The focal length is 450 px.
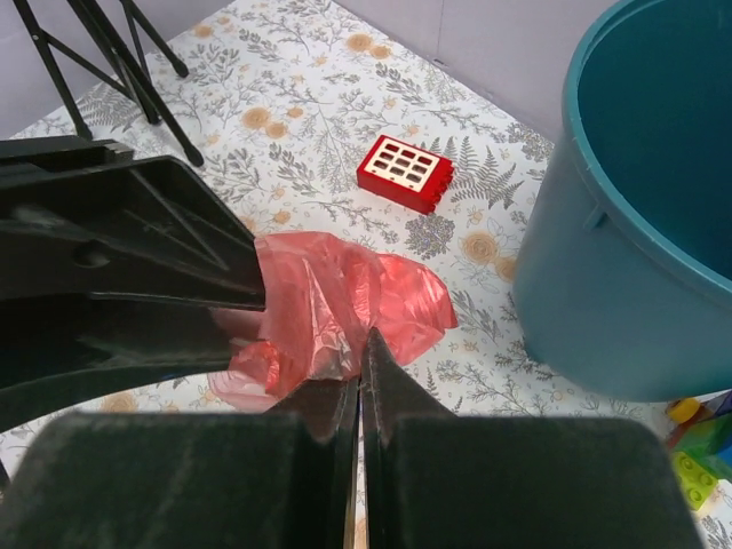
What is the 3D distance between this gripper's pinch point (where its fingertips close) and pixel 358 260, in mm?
26

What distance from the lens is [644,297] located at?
0.239 metres

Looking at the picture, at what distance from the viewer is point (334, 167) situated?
578mm

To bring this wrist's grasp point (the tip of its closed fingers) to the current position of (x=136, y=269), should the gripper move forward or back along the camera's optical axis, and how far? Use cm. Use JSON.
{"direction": "back", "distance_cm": 2.1}

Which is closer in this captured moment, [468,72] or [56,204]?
[56,204]

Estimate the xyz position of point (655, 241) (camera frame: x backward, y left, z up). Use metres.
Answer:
(-0.198, -0.129, 0.017)

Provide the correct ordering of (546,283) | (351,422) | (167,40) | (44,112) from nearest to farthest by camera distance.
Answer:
(351,422), (546,283), (44,112), (167,40)

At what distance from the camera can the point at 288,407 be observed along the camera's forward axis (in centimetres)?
8.3

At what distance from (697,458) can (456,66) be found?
1.764ft

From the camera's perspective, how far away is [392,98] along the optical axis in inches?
24.48

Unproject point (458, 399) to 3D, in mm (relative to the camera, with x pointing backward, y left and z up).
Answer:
(-442, -90, -118)

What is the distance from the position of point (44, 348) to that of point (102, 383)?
20mm

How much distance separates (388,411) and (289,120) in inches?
23.68

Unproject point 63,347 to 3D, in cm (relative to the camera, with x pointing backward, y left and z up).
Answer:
(-13.8, 9.4, -2.1)

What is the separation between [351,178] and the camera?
0.568m

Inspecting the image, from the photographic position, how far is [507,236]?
51.7cm

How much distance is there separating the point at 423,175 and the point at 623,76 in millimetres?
240

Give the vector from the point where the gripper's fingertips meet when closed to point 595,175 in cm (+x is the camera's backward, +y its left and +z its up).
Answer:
(-6.6, -11.2, 6.9)

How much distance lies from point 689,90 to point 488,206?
232 mm

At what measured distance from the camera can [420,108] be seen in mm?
612

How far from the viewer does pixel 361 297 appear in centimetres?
14.7

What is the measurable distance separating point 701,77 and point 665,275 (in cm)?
20.9

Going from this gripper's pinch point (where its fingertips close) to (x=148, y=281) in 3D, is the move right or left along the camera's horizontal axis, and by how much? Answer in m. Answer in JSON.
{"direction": "left", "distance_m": 0.063}

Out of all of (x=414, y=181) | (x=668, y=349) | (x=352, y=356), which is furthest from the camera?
(x=414, y=181)

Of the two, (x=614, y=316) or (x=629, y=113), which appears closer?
(x=614, y=316)

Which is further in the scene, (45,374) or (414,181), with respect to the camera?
(414,181)

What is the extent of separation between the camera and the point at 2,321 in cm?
13.2
